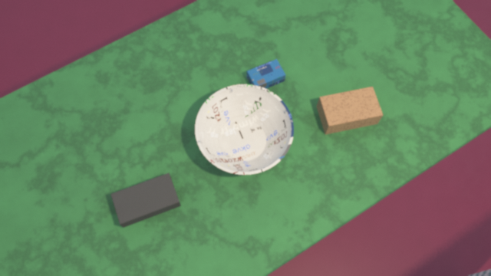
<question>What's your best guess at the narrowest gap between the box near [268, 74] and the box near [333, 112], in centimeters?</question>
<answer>Approximately 7.9 centimeters.</answer>
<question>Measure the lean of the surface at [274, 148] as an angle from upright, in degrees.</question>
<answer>Approximately 39 deg.</answer>
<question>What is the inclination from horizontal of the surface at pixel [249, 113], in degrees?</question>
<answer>Approximately 48 deg.</answer>
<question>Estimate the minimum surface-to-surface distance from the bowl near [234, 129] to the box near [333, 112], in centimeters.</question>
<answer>Approximately 6.7 centimeters.</answer>
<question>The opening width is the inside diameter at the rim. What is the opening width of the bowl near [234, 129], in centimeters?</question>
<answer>Approximately 15.9 centimeters.</answer>
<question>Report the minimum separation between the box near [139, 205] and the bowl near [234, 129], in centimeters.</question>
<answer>Approximately 7.0 centimeters.</answer>
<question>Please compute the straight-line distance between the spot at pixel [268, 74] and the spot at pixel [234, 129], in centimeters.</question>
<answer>Approximately 12.1 centimeters.</answer>
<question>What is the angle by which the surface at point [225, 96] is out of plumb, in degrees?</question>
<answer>Approximately 30 deg.</answer>
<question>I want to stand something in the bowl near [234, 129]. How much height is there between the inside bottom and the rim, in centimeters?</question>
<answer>Approximately 5.5 centimeters.</answer>
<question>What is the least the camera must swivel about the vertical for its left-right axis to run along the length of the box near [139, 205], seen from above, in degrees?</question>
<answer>Approximately 22 deg.</answer>
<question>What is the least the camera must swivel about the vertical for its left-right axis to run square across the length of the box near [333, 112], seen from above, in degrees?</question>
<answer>Approximately 76 deg.</answer>
